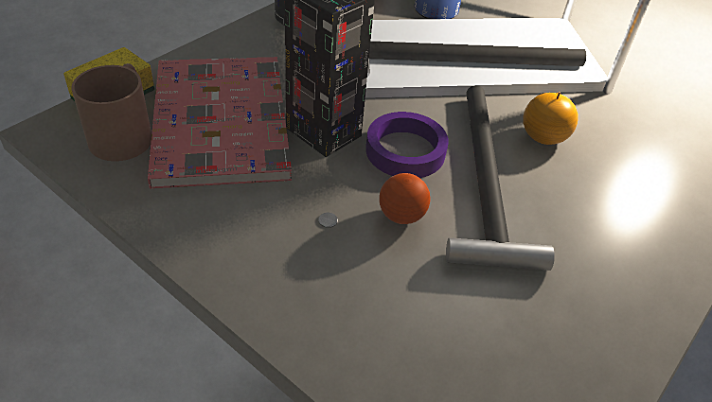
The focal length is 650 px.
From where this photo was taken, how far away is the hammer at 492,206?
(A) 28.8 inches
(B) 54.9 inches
(A) 28.8 inches
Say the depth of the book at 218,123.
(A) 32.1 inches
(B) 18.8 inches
(A) 32.1 inches
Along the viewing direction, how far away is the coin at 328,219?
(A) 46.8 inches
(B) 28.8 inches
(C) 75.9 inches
(B) 28.8 inches
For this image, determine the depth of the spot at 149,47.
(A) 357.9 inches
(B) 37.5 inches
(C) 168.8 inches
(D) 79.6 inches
(D) 79.6 inches
